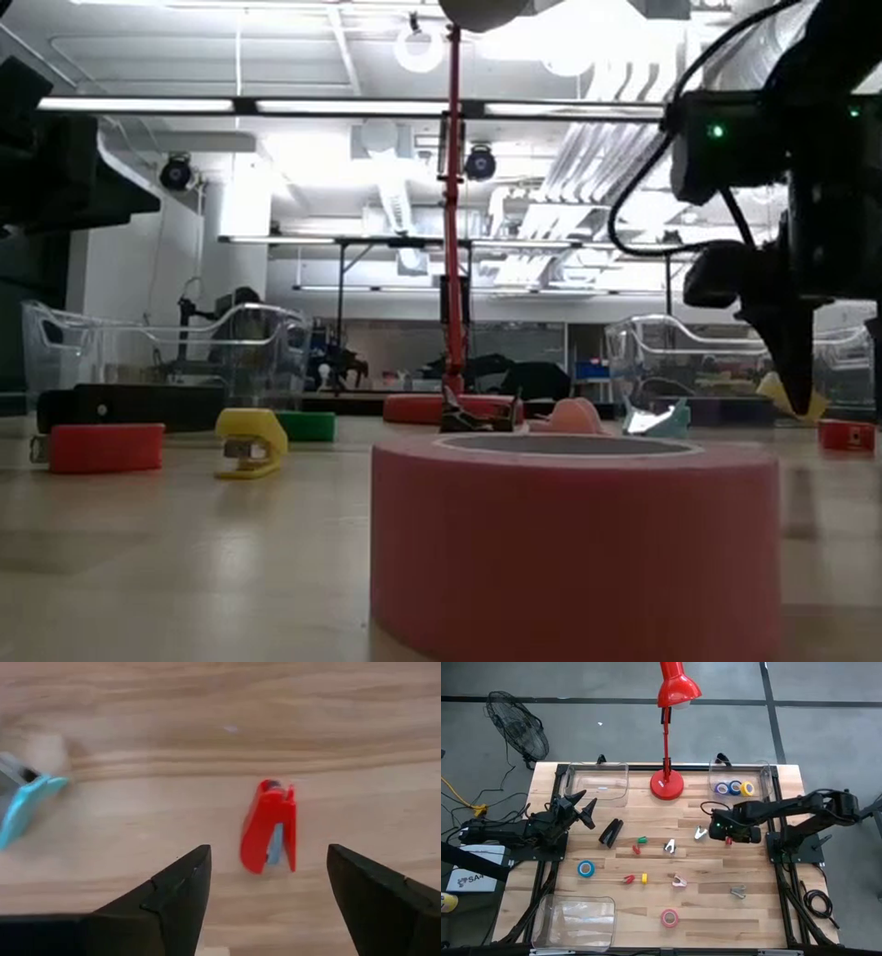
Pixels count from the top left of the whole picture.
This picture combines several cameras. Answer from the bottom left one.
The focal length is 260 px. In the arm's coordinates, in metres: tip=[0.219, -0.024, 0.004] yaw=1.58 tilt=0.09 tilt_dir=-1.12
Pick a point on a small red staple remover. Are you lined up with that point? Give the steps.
Small red staple remover: at (268, 837)
Spot straight below the gripper: (273, 837)
Gap right in the image ≈ -0.002 m
Gap up in the image ≈ 0.000 m
Image right, in the arm's axes = (cos(yaw), sin(yaw)) = (cos(1.58), sin(1.58)) = (-0.009, 1.000)
Image up, in the arm's axes = (-sin(yaw), cos(yaw)) = (-1.000, -0.009)
Move = gap right · image right + gap up · image up = -0.002 · (-0.009, 1.000) + 0.000 · (-1.000, -0.009) = (0.000, -0.002) m
New position = tip + move = (0.219, -0.024) + (0.000, -0.002) = (0.219, -0.026) m
Distance to move = √(0.000² + (-0.002)²) = 0.002 m
Lined up (within 0.02 m)? 0.002 < 0.02, so yes
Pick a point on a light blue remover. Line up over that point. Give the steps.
Light blue remover: at (17, 809)
Spot straight below the gripper: (273, 837)
Gap right in the image ≈ -0.103 m
Gap up in the image ≈ 0.019 m
Image right, in the arm's axes = (cos(yaw), sin(yaw)) = (cos(1.58), sin(1.58)) = (-0.009, 1.000)
Image up, in the arm's axes = (-sin(yaw), cos(yaw)) = (-1.000, -0.009)
Move = gap right · image right + gap up · image up = -0.103 · (-0.009, 1.000) + 0.019 · (-1.000, -0.009) = (-0.018, -0.103) m
New position = tip + move = (0.219, -0.024) + (-0.018, -0.103) = (0.201, -0.127) m
Distance to move = √((-0.018)² + (-0.103)²) = 0.105 m
Lined up before moving (within 0.02 m)? 0.105 ≥ 0.02, so no
